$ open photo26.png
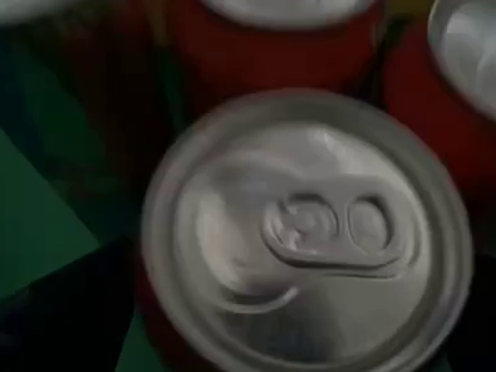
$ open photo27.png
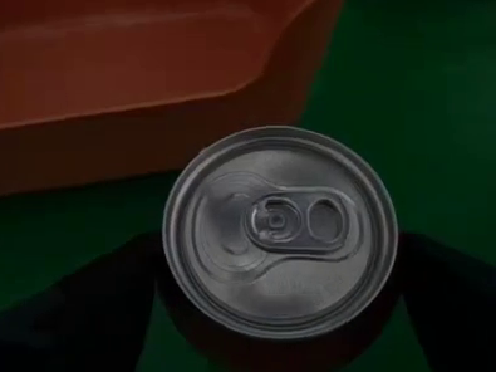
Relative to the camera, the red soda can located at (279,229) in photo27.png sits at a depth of ten centimetres.
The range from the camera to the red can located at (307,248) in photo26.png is seven centimetres.
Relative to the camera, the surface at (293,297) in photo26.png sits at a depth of seven centimetres.
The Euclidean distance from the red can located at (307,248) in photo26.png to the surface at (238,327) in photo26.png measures two centimetres.
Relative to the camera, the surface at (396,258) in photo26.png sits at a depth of seven centimetres.
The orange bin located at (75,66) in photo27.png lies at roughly twenty-eight centimetres from the camera.
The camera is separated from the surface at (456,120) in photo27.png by twenty-six centimetres.
